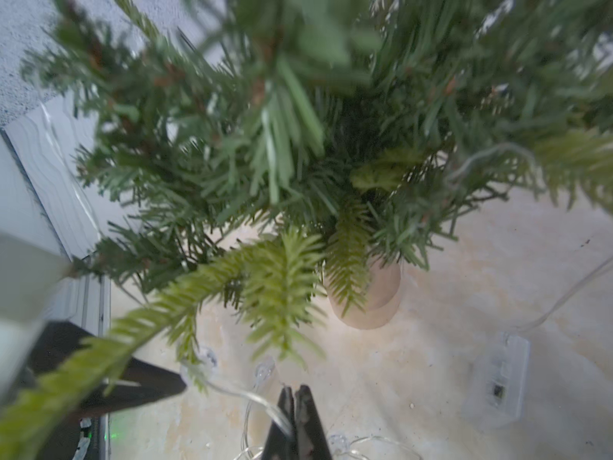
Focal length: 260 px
From the camera, pixel <377, 340> is more distant than pixel <420, 411> by 4.2 centimeters.
Measured from the camera, pixel <438, 431> is 21.2 centimeters away.
Pixel <420, 411> lies at a distance from pixel <110, 50> of about 29.1 centimeters.
